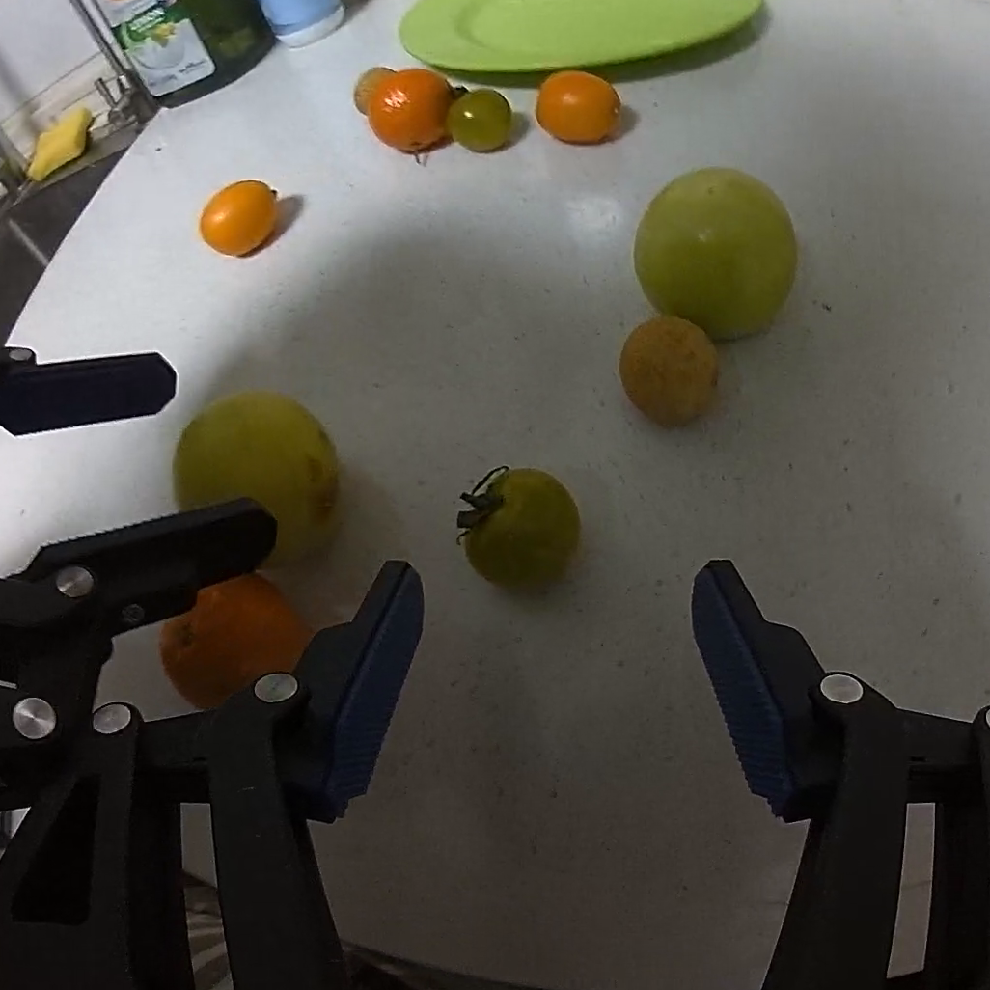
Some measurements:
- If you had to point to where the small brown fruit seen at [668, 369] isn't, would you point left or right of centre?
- Left.
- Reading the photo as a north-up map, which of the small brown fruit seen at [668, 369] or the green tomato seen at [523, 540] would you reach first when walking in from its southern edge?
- The green tomato.
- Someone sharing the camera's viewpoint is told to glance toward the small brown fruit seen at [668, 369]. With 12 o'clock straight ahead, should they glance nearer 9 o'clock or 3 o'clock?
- 3 o'clock.
